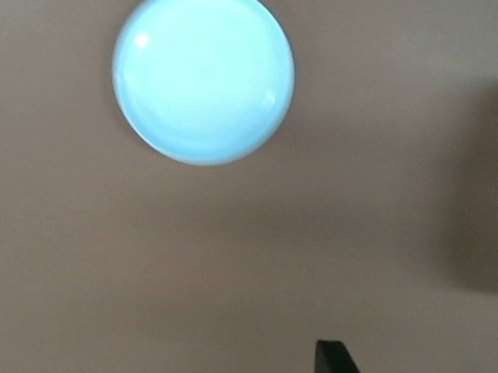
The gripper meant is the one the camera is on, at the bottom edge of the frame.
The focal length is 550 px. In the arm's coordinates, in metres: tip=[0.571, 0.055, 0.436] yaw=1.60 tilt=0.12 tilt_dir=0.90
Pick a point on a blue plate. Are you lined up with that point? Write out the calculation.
Blue plate: pixel (204, 58)
Spot straight below the gripper: (143, 158)
Error right in the image ≈ 0.067 m
Error up in the image ≈ 0.107 m
Image right, in the arm's axes = (cos(yaw), sin(yaw)) = (cos(1.60), sin(1.60)) = (-0.029, 1.000)
Image up, in the arm's axes = (-sin(yaw), cos(yaw)) = (-1.000, -0.029)
Move = error right · image right + error up · image up = 0.067 · (-0.029, 1.000) + 0.107 · (-1.000, -0.029) = (-0.109, 0.064) m
New position = tip + move = (0.571, 0.055) + (-0.109, 0.064) = (0.462, 0.119) m
Distance to move = √((-0.109)² + 0.064²) = 0.126 m
Lined up (within 0.02 m)? 0.126 ≥ 0.02, so no
